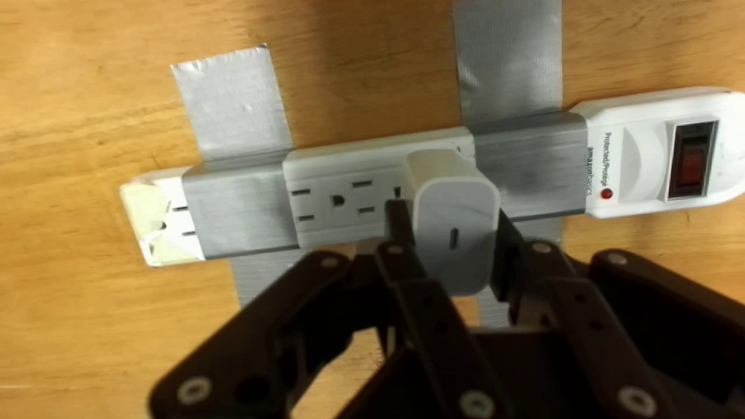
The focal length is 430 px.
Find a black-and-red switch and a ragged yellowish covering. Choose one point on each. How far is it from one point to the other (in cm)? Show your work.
Black-and-red switch: at (692, 160), depth ≈ 18.3 cm
Ragged yellowish covering: at (145, 206), depth ≈ 19.6 cm
Offset in the image plane ≈ 24.2 cm
Depth offset = 19.6 - 18.3 = 1.3 cm
Distance = sqrt(offset in the image plane^2 + depth offset^2) = sqrt(24.2^2 + 1.3^2) = 24.2 cm
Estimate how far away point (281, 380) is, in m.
0.082
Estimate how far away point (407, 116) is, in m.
0.203
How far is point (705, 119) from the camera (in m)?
0.177
